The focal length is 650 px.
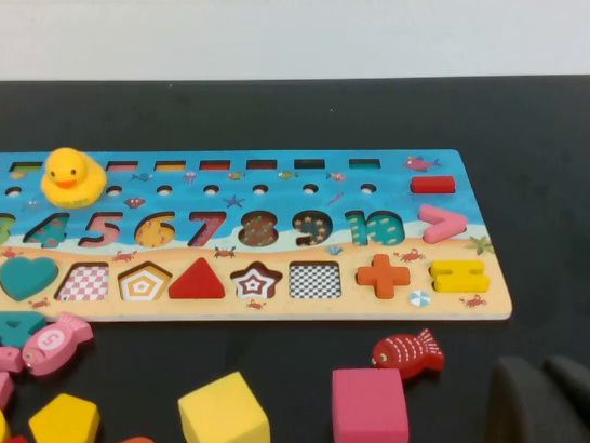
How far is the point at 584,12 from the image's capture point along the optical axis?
21.21 inches

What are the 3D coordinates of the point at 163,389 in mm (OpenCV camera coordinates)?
(-65, 83, 321)

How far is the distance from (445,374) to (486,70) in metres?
0.321

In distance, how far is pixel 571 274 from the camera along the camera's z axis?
0.393 meters

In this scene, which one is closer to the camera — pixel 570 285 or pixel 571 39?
pixel 570 285

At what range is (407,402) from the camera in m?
0.324

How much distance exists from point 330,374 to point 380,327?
0.041 meters

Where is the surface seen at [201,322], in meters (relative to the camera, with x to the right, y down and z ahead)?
(-0.051, 0.055, 0.352)

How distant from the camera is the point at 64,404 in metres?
0.295

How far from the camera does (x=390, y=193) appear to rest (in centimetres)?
43.3

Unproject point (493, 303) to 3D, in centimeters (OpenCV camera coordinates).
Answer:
(11.0, 4.5, 36.9)

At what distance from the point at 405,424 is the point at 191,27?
36.7 centimetres

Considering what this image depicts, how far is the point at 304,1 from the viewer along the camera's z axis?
0.514 m

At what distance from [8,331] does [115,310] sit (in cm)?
5.3

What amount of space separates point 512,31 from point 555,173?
14.2 centimetres

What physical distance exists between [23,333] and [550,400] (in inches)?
11.58

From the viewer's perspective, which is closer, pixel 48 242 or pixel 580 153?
pixel 48 242

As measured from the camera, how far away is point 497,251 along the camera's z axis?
0.405 metres

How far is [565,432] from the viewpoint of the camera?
3.38 inches

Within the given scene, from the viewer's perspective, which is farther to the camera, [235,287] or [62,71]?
[62,71]

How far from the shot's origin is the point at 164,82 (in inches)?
21.69
